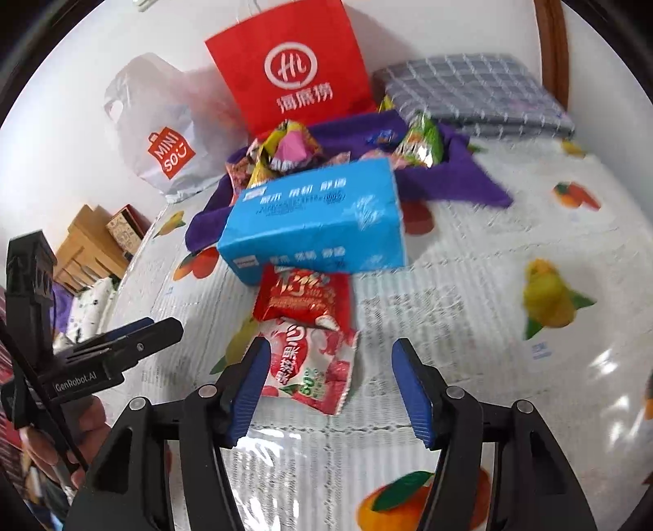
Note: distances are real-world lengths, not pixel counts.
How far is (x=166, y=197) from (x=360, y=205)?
1.648ft

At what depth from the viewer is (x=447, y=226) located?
0.695 feet

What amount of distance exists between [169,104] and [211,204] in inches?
8.74

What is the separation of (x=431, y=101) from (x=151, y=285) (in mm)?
490

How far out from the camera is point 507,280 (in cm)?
16.3

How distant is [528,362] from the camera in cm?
12.1

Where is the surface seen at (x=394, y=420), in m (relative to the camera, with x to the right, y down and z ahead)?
(0.038, 0.086, 0.132)

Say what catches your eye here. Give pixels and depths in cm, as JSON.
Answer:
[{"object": "pink-and-white strawberry packet", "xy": [314, 368], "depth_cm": 15.0}, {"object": "grey checked cloth", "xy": [469, 90], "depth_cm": 29.3}, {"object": "blue tissue pack", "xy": [314, 217], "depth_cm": 17.8}, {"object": "red packet", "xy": [304, 296], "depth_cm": 17.9}]

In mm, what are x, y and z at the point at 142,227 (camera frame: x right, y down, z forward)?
(-671, -178, 692)

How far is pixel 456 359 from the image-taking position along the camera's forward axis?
142mm

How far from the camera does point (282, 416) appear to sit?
0.498ft

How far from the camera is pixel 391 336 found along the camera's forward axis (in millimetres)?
169

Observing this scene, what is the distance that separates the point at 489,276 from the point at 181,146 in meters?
0.503

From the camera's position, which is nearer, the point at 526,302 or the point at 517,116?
the point at 526,302

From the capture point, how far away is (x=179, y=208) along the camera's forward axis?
42.5cm

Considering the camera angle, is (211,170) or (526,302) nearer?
(526,302)

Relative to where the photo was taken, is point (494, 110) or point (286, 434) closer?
point (286, 434)

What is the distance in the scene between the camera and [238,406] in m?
0.069
